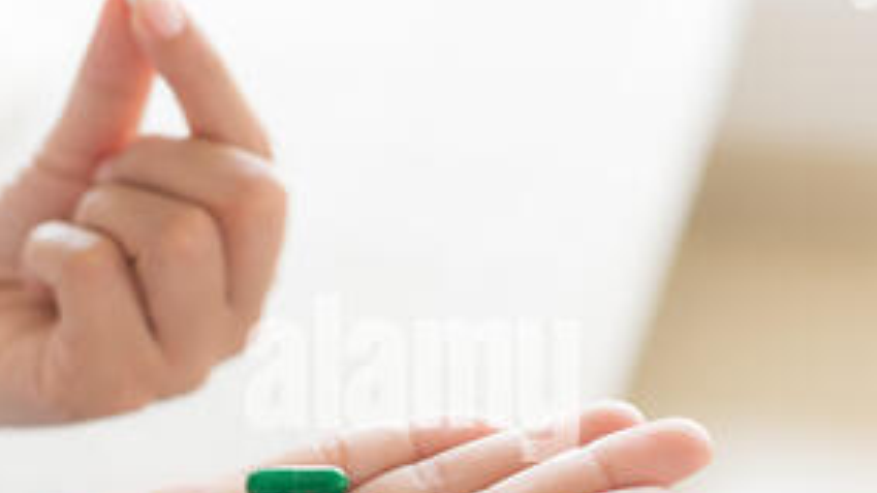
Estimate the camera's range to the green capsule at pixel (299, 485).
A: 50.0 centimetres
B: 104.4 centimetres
A
